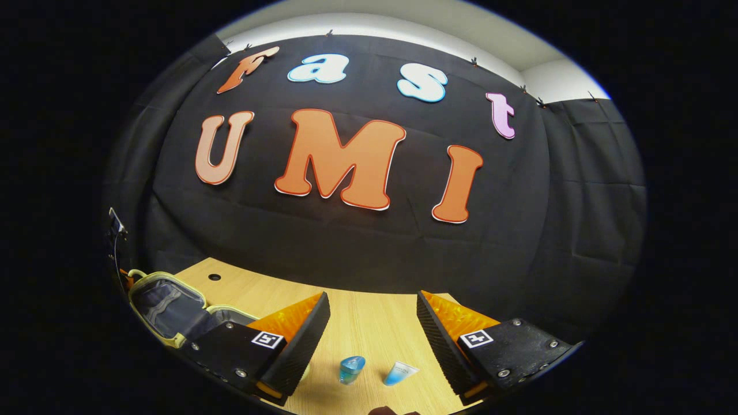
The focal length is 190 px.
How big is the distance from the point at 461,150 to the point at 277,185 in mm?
612

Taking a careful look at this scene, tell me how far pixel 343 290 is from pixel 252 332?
2.079 feet

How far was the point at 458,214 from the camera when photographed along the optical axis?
1.938 feet

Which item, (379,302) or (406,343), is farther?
(379,302)

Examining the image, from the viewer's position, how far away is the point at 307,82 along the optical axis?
1.512 ft

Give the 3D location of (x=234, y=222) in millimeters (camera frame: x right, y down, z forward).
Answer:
(-476, 41, 514)

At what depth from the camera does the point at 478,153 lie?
561mm

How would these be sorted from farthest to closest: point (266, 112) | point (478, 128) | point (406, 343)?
1. point (478, 128)
2. point (266, 112)
3. point (406, 343)

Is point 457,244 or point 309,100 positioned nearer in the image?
point 309,100

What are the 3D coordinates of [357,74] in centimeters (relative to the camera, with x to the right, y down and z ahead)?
(-5.1, -54.2, 47.3)

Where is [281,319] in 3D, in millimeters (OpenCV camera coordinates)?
(-59, 78, 90)

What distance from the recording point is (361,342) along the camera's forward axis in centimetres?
37.6

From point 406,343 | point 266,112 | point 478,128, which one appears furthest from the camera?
point 478,128

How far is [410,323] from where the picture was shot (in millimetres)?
486

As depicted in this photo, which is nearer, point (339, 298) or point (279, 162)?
point (279, 162)

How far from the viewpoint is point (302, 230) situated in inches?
21.69

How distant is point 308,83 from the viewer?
463 millimetres

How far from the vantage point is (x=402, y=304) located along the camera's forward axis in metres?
0.599

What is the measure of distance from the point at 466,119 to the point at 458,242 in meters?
0.516

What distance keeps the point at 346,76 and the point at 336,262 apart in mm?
729

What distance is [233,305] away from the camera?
36.8 cm

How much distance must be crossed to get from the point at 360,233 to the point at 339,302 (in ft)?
0.923

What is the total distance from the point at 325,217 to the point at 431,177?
1.169 feet
